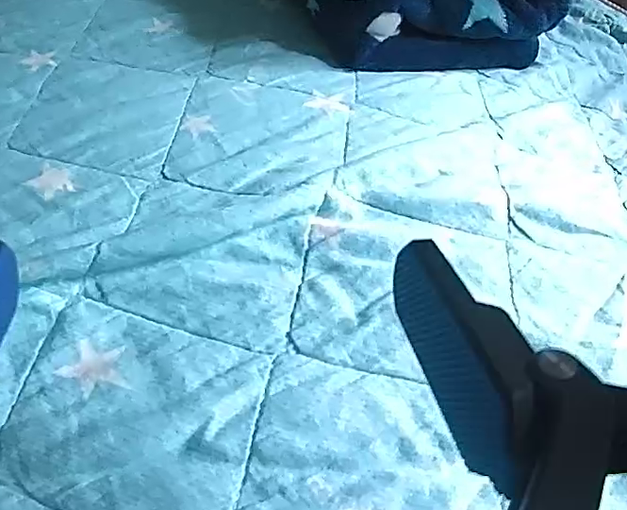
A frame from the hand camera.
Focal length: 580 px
Prompt: Which is farther from the spot the photo was taken from, the turquoise star quilt near [189, 162] or the point at [68, 427]?
Response: the turquoise star quilt near [189, 162]

Prompt: Need depth of the point at [173, 227] from the camera.
Response: 11.1 inches

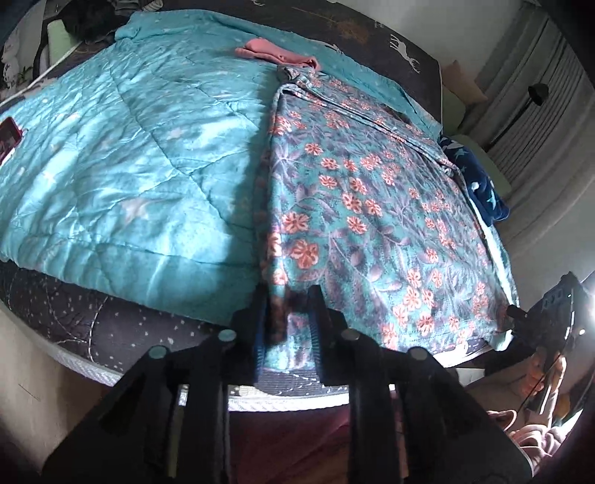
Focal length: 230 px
Prompt: Which is farther from the spot the photo was taken from, the floral garment near [364, 208] or the folded pink garment near [275, 54]?
Response: the folded pink garment

Prompt: Need depth of the point at [353, 181] from the camera.
Response: 7.8 inches

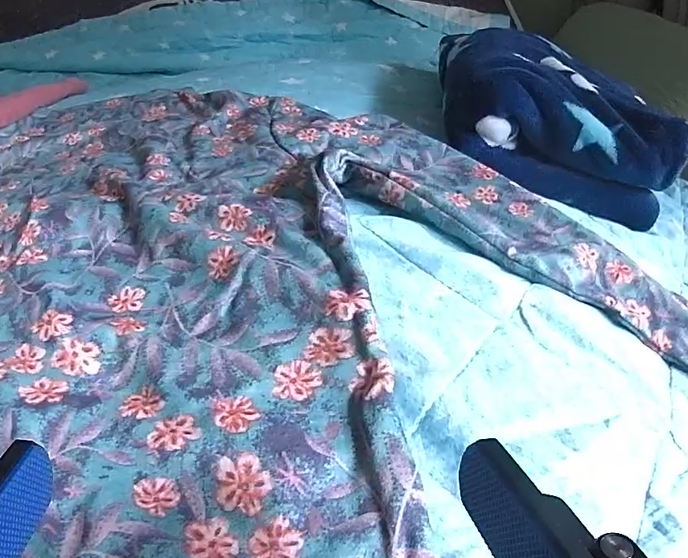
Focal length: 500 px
Prompt: Which is farther from the spot the photo was taken from, the folded navy star fleece near [568, 123] or the turquoise bedspread near [576, 420]?
Response: the folded navy star fleece

Prompt: Need depth of the point at [283, 205] from the camera.
Response: 10.8 inches

